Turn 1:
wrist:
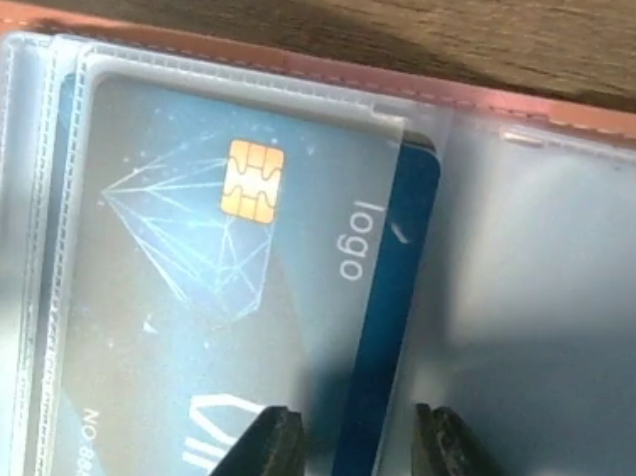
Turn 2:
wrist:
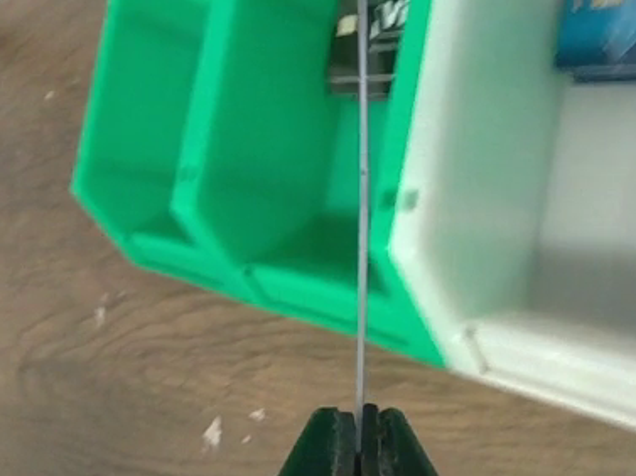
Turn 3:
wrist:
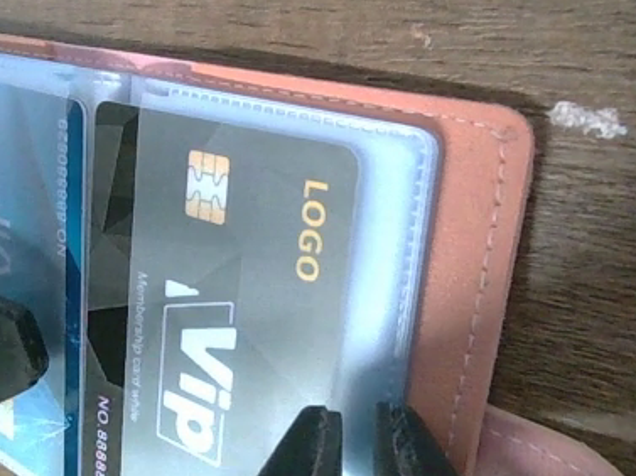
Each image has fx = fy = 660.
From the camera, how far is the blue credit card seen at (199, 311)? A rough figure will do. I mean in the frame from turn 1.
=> It's 10 cm away.
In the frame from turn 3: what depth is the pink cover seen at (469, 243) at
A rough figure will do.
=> I'd say 9 cm.
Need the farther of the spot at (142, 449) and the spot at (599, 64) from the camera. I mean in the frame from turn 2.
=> The spot at (142, 449) is deeper.
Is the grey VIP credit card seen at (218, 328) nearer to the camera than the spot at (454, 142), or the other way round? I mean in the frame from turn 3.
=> It looks like the spot at (454, 142) is nearer.
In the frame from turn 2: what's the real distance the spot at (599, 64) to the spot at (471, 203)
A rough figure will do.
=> Roughly 7 cm in a straight line.
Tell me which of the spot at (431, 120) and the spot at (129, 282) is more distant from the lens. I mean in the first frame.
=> It would be the spot at (129, 282).
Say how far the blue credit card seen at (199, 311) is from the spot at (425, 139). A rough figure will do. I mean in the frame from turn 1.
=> Looks like 4 cm.
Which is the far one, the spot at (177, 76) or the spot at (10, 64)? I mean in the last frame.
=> Probably the spot at (10, 64).
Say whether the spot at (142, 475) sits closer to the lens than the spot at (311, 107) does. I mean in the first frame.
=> No
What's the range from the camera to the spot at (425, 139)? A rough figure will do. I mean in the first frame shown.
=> 8 cm.
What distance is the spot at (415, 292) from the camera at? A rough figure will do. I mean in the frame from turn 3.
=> 9 cm from the camera.
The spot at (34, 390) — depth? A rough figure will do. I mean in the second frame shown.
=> 57 cm or so.
